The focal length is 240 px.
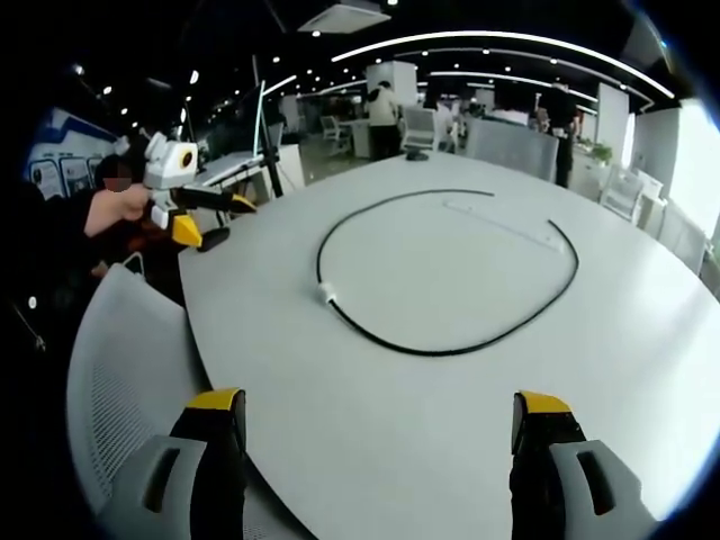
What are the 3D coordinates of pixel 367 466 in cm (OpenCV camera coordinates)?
(-0.2, 16.6, 16.6)

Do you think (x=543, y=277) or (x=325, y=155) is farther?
(x=325, y=155)

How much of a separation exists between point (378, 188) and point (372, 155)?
11.291 feet

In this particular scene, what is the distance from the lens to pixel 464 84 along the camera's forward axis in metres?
2.789

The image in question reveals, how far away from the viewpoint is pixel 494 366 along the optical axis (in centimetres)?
22.8

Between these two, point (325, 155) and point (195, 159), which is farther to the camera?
point (325, 155)

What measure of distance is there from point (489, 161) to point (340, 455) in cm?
119.3

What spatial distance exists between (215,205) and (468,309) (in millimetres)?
392

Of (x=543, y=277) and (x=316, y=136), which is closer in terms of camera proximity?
(x=543, y=277)

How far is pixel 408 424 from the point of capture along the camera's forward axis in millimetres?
195

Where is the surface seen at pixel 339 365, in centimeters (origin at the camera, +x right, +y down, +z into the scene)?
(-3.4, 9.4, 25.2)

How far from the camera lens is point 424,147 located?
2.500 meters

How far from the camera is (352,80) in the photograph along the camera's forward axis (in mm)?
4292

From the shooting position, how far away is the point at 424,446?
0.176 m

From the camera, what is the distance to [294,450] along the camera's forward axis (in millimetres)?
179

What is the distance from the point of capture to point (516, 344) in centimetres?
24.2

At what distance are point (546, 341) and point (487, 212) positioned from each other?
36.3 centimetres

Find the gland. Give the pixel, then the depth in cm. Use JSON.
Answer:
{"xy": [327, 295], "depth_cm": 31.9}
